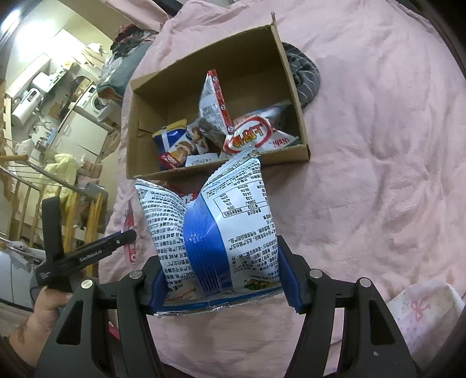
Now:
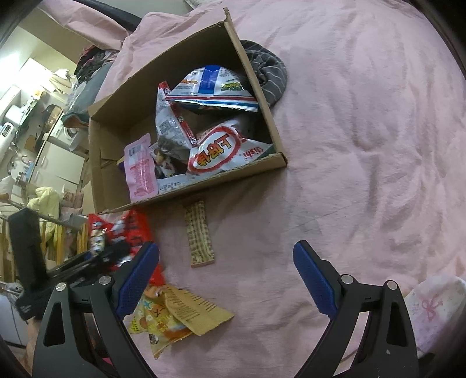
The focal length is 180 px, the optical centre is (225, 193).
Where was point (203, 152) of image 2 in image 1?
[238, 136]
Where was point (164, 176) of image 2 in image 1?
[198, 153]
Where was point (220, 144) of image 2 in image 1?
[254, 131]
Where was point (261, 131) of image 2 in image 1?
[290, 125]
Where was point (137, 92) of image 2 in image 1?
[182, 74]
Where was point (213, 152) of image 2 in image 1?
[247, 137]
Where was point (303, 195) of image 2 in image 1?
[320, 186]
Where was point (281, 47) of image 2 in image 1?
[318, 54]
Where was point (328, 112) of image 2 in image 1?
[351, 120]
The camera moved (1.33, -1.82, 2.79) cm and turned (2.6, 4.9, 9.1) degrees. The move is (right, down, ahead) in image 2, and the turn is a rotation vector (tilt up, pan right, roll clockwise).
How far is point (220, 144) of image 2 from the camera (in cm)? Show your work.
Same point in image 1: (254, 131)
Lens distortion: small
Corrected for the turn = (254, 131) rotated by (-2.6, -4.9, -9.1) degrees = (229, 138)
Disparity in x = 229 - 220 = 9 px, too small to triangulate
Estimated depth ≈ 17.8 cm
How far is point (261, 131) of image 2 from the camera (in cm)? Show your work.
Same point in image 1: (290, 125)
Lens distortion: too large to triangulate
Estimated depth ≈ 22.2 cm
